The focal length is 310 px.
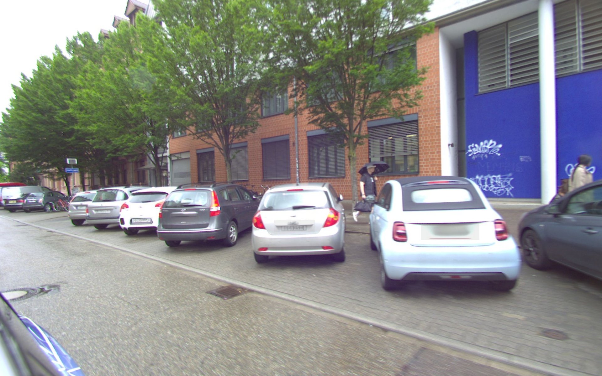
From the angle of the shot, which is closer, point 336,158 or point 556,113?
point 556,113

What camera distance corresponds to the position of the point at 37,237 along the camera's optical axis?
433 inches

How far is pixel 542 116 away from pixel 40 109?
29.7 meters

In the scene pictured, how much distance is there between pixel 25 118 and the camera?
22.5 metres

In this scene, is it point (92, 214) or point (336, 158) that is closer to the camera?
point (92, 214)

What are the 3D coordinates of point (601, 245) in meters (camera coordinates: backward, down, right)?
(-3.58, 0.65, 3.50)

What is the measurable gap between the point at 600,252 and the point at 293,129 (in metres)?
14.8

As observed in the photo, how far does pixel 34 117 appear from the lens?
22695 mm

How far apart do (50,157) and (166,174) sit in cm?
1051

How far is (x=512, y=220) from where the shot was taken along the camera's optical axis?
3.83 metres

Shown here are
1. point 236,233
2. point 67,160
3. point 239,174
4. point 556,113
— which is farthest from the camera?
point 67,160

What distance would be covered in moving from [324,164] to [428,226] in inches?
506

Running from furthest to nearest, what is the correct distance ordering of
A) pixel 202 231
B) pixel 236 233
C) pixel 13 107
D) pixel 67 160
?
pixel 13 107
pixel 67 160
pixel 236 233
pixel 202 231

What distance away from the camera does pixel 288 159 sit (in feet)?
58.9

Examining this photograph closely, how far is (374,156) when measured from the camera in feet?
48.7

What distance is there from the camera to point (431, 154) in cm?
1279

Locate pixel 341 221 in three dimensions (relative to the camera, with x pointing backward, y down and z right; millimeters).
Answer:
(-5539, 586, 796)

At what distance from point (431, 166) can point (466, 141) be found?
4.80 meters

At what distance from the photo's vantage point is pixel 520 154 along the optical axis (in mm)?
11662

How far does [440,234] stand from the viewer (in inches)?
152

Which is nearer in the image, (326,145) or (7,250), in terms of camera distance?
(7,250)

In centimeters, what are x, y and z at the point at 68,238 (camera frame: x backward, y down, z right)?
(-1039, 168, -756)

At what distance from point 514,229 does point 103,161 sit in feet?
96.9
